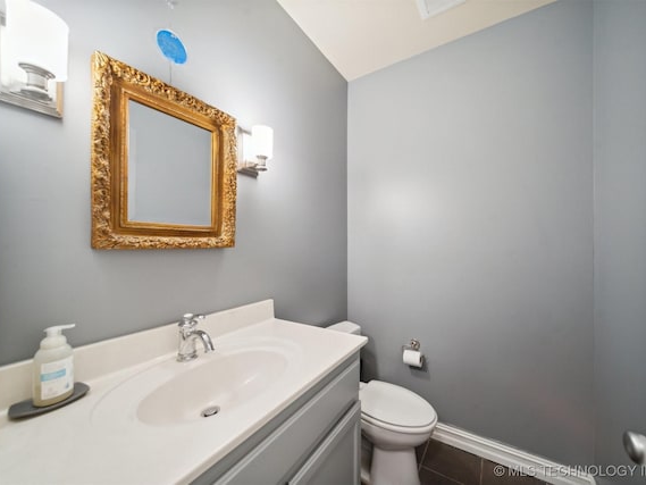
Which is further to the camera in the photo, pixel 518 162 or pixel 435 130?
pixel 435 130

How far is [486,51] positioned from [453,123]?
1.30 ft

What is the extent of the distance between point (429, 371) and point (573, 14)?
198 cm

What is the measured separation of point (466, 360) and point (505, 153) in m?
1.16

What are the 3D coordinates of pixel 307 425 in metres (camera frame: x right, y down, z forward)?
(-0.04, 0.50, 0.68)

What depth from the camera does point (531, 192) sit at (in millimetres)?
1180

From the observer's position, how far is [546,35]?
1.15 meters

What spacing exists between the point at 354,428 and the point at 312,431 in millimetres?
329

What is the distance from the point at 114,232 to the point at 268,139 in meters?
0.64

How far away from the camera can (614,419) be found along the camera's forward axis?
888mm

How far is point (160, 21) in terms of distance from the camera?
0.84 meters

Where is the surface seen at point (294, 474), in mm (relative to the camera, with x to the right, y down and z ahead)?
(-69, 602, 643)

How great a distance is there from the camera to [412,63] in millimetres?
1524

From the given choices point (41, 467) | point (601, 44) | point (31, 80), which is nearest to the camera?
point (41, 467)

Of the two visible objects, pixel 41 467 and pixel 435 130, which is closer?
pixel 41 467

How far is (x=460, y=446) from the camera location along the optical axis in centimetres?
133

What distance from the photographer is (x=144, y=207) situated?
0.80 metres

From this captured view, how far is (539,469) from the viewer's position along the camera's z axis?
113 centimetres

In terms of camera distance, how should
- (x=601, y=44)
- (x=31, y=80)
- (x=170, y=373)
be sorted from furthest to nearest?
1. (x=601, y=44)
2. (x=170, y=373)
3. (x=31, y=80)

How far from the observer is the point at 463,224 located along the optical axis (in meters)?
1.35

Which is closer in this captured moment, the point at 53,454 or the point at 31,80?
the point at 53,454

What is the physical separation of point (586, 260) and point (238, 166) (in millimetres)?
1647

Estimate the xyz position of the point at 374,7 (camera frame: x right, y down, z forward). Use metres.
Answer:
(0.27, -1.21, 1.25)
